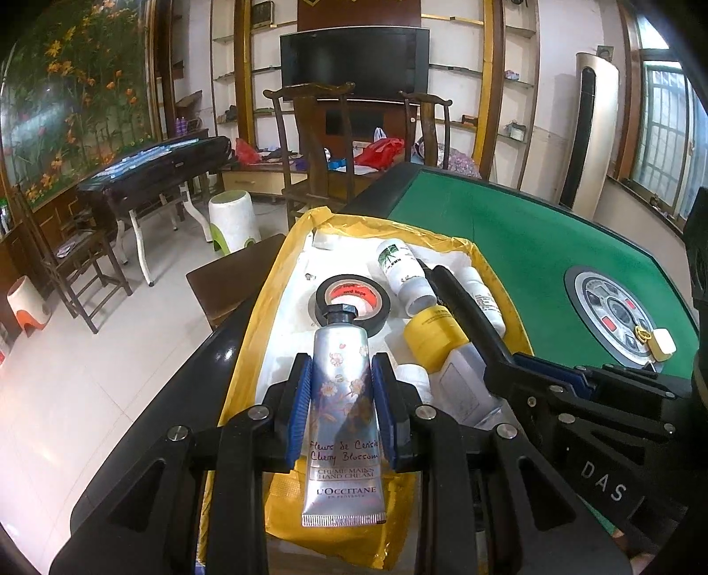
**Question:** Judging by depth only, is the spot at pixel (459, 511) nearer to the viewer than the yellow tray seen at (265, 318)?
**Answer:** Yes

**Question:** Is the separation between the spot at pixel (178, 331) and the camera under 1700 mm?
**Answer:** Yes

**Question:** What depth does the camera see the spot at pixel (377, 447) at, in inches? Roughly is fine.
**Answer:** Estimated at 4 in.

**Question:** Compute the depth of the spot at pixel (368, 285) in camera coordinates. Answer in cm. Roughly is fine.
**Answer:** That's 22 cm.

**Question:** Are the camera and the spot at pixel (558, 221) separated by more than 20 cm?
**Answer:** Yes

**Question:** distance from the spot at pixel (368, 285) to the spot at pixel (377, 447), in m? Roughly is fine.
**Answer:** Just about 0.15 m.

